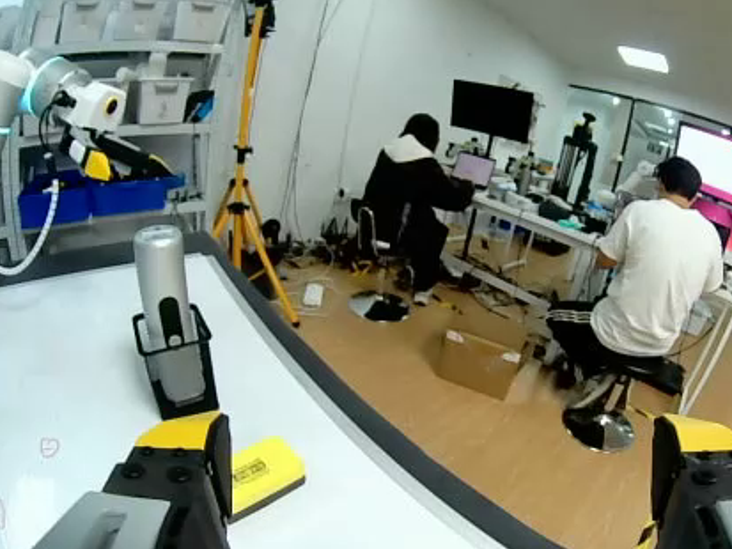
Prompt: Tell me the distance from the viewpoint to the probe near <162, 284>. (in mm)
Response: It's about 307 mm away.

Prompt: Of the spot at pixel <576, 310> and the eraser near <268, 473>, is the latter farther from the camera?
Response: No.

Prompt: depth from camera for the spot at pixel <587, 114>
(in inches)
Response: Estimated at 135.6 in.

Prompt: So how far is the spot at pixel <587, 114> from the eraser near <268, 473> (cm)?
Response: Around 454.4 cm.

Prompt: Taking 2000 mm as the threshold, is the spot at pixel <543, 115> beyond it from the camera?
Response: Yes.

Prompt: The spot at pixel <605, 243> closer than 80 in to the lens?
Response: Yes.

